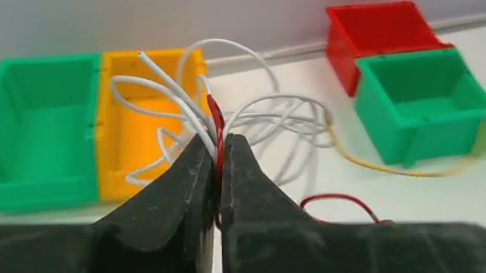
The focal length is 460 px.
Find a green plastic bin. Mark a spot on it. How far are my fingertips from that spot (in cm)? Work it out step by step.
Where the fingertips would meet: at (221, 141), depth ≈ 14.9 cm
Green plastic bin: at (422, 107), depth ≈ 61.7 cm
Ahead = object depth - fingertip depth = 61.7 - 14.9 = 46.8 cm
Right of the fingertips ≈ 25.2 cm
Down from the fingertips ≈ 0.6 cm
Distance = √(ahead² + right² + down²) = √(46.8² + 25.2² + 0.6²) = 53.2 cm
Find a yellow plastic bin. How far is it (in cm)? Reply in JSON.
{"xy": [127, 148], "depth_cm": 54.7}
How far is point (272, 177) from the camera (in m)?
0.527
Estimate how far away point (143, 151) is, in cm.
54.6
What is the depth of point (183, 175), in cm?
10.4
